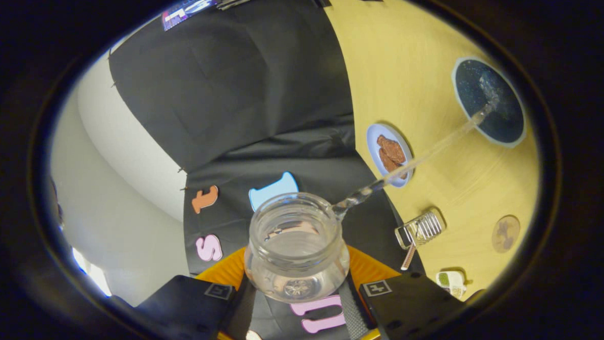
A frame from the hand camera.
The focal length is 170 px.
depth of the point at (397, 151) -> around 37.2 centimeters
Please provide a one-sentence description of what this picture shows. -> A gripper holds a clear glass jar containing clear liquid above a black cloth with colourful letter shapes, beside a pale wooden surface on which several small objects rest.
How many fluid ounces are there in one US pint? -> 16 fluid ounces
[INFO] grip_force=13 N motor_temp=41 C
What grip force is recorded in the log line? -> 13 N
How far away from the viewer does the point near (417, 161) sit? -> around 30.7 centimeters
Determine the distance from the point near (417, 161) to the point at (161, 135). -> around 182.9 centimeters
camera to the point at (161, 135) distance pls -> around 113.5 centimeters
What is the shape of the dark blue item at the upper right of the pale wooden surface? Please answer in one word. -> Round
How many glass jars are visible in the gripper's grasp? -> One jar
